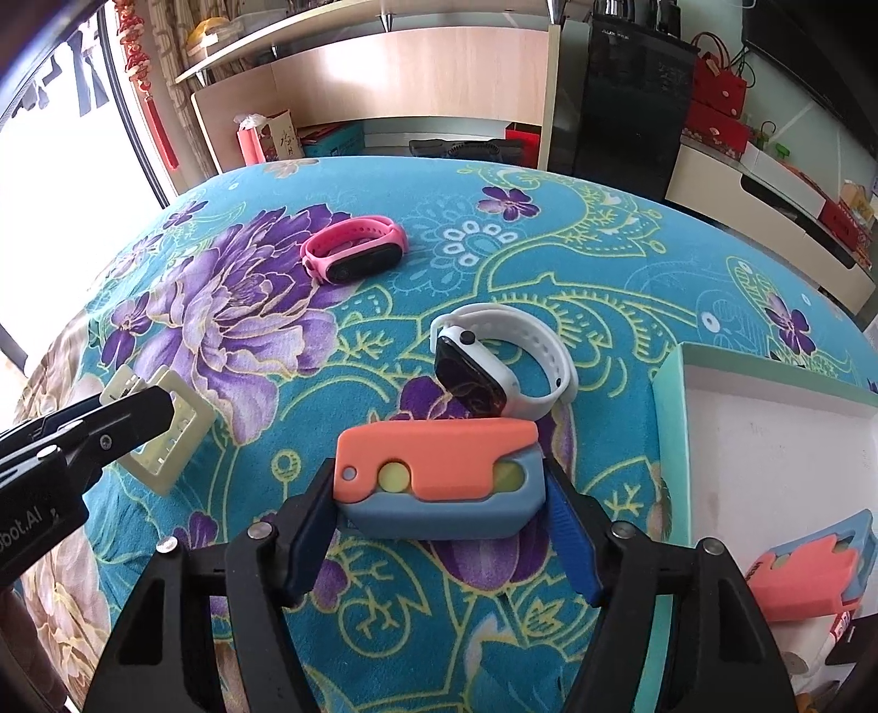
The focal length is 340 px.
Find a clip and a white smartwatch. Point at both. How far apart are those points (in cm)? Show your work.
Clip: at (157, 464), depth ≈ 10.5 cm
White smartwatch: at (471, 372), depth ≈ 12.1 cm
Gap across the image ≈ 13.9 cm
Depth gap = 12.1 − 10.5 = 1.6 cm
Distance = √(gap across the image² + depth gap²) = √(13.9² + 1.6²) = 14.0 cm
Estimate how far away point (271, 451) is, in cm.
13.1
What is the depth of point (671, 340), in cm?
14.8
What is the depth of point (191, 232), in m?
0.249
